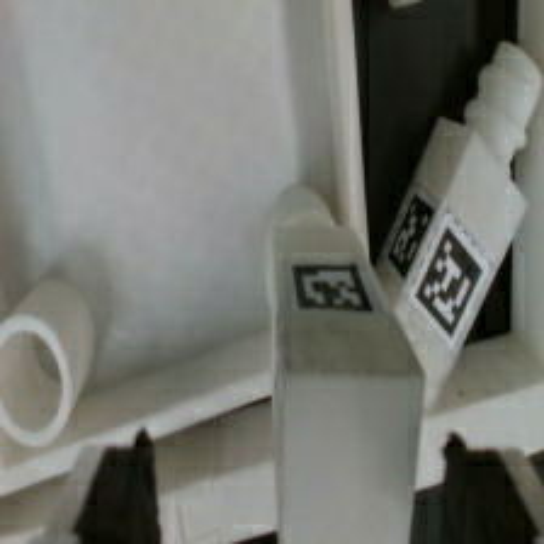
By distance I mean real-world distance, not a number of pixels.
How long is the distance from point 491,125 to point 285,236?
0.091 m

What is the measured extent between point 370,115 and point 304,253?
2.74 inches

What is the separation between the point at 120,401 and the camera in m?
0.171

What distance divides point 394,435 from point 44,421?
0.146 metres

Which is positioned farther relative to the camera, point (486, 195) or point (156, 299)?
point (156, 299)

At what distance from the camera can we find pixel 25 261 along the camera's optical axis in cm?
16.9

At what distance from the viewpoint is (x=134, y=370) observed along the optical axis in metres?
0.181

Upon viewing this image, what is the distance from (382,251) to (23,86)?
0.529ft

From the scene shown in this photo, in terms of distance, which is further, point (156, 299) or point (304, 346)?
point (156, 299)

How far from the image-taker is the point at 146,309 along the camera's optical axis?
177 mm

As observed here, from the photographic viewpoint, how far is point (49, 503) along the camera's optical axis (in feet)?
0.564

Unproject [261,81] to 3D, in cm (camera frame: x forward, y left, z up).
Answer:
(16.4, 0.6, 4.5)

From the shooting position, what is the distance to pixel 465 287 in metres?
0.159

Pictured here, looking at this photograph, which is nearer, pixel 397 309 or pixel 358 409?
pixel 358 409

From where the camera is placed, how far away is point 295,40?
0.533ft

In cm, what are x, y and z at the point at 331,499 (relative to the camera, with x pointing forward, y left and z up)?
(8.7, -1.3, -3.0)

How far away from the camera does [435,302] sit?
0.159m

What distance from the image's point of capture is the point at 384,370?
84 millimetres

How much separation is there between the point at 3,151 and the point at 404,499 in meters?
0.171

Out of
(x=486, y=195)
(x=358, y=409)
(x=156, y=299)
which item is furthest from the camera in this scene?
(x=156, y=299)

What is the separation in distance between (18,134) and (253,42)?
101 millimetres

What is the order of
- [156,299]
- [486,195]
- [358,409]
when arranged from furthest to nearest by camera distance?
1. [156,299]
2. [486,195]
3. [358,409]

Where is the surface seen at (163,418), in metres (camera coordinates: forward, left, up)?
(0.160, 0.047, -0.035)
